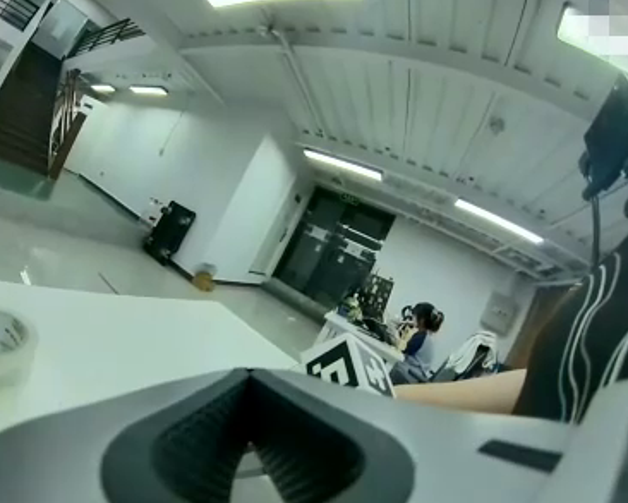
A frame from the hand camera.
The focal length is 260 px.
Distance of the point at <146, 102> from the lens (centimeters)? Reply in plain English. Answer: The camera is separated from the point at <146, 102> by 347.4 centimeters.
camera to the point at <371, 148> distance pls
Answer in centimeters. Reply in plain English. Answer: Along the camera's viewing axis, the point at <371, 148> is 316.0 centimeters out.
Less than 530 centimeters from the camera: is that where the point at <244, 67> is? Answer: yes
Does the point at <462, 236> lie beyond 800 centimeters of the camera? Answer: no
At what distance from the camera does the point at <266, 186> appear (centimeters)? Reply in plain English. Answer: The z-distance from the camera to the point at <266, 186> is 338.2 centimeters.
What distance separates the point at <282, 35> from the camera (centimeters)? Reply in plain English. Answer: Relative to the camera, the point at <282, 35> sits at a depth of 149.8 centimeters.
